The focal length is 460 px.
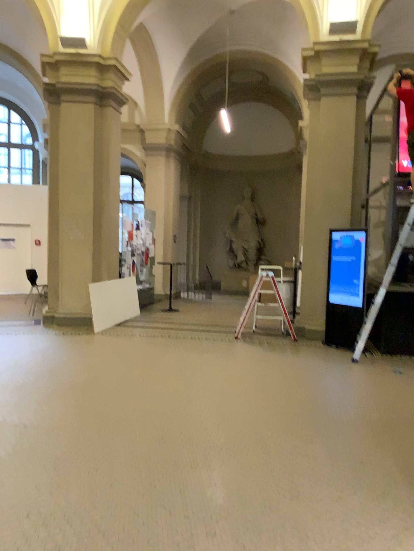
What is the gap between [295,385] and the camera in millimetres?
4938

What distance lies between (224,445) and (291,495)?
2.47 ft

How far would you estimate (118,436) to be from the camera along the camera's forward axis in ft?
11.5

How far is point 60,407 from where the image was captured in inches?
160

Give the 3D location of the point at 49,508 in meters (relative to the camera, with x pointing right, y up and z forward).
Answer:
(-0.88, -1.31, 2.56)

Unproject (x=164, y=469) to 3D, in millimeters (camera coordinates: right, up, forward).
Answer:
(-290, -1291, 3025)

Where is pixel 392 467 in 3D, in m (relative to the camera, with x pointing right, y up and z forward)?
(1.27, -1.33, 3.16)

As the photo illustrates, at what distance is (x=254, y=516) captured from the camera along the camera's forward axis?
2537 mm

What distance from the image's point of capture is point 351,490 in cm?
283

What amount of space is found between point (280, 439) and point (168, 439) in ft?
2.85

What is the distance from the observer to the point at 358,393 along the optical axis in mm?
4691

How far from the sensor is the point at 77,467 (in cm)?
302

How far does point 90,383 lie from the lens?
15.5ft

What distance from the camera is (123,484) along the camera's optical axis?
2820 mm
